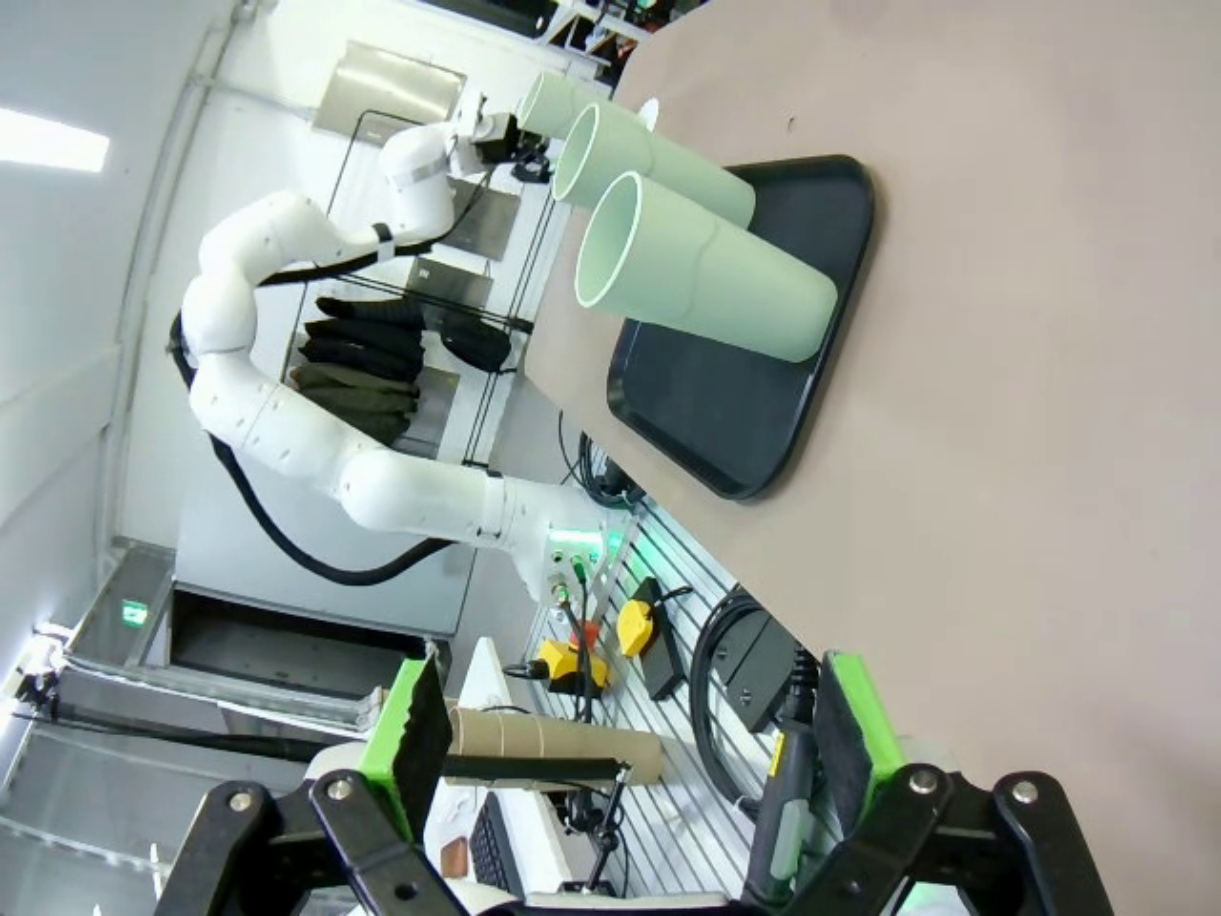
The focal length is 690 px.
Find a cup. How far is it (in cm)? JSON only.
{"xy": [668, 262], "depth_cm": 37.5}
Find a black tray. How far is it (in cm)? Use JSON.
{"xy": [722, 409], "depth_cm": 54.7}
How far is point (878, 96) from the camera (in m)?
0.428
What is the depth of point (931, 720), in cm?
30.6
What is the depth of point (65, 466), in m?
3.048
